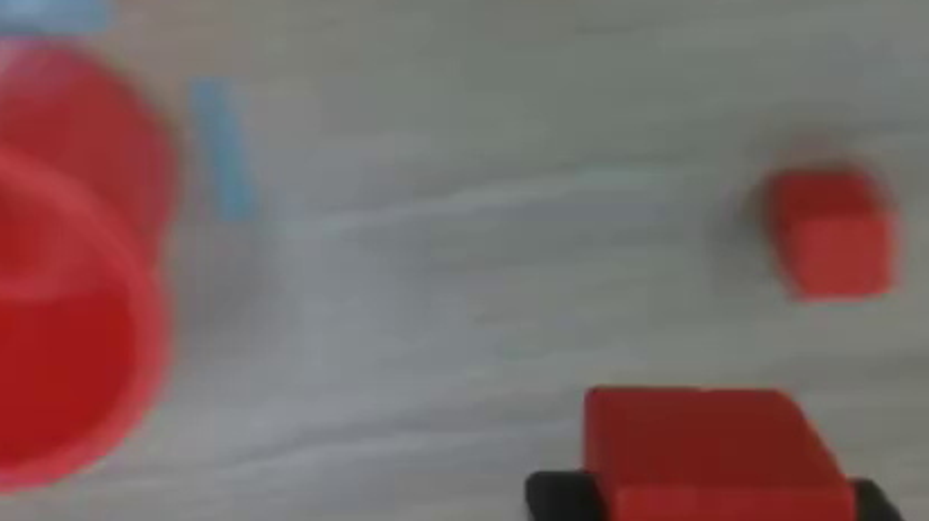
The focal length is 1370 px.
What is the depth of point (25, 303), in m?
0.375
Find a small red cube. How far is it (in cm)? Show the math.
Position in the image: (828, 213)
Endpoints: (830, 165), (830, 296)
Size in pixels = 296 - 165 = 131 px
Real size ≈ 3.6 cm
Depth = focal length · real size / size in pixels = 1370 · 3.6 / 131 = 37.6 cm
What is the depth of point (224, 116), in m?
0.362
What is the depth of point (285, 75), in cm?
35.7
